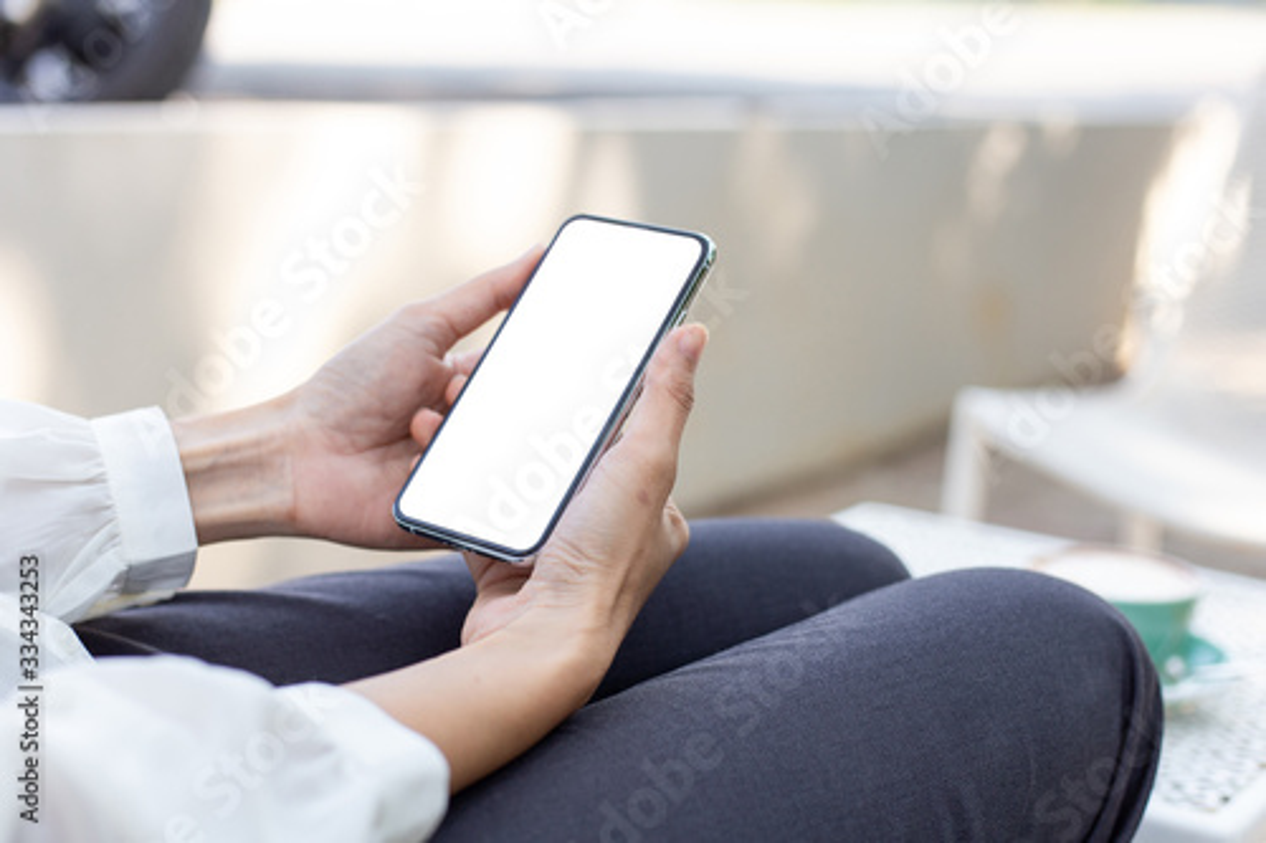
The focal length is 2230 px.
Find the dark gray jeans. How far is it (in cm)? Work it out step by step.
Position in the image: (760, 697)
Edges: (77, 629), (1155, 727)
Size in the image = √((1155 − 77)² + (727 − 629)²) = 1082 px
True size ≈ 40.2 cm
Depth = focal length × true size / size in the image = 2230 × 40.2 / 1082 = 82.9 cm
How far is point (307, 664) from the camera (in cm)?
89.6
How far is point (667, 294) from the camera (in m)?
0.945
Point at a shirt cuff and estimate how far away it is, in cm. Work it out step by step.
Position in the image: (148, 499)
Edges: (132, 411), (165, 588)
Size in the image = √((165 − 132)² + (588 − 411)²) = 180 px
True size ≈ 7.5 cm
Depth = focal length × true size / size in the image = 2230 × 7.5 / 180 = 92.9 cm
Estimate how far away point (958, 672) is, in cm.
82.8
